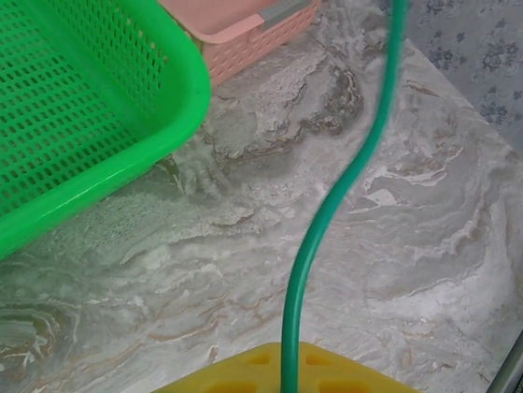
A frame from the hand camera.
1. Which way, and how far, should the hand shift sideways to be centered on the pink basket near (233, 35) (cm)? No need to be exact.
It's 4 centimetres to the left.
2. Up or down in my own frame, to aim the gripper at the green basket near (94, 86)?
It's up.
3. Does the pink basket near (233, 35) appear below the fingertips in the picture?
No.
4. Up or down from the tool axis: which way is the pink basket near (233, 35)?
It's up.
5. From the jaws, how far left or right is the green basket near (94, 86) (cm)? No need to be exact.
From here, 17 centimetres to the left.
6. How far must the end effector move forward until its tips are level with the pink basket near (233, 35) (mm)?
Looks like 266 millimetres.
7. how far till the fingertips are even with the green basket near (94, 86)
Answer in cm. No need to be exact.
Looks like 28 centimetres.
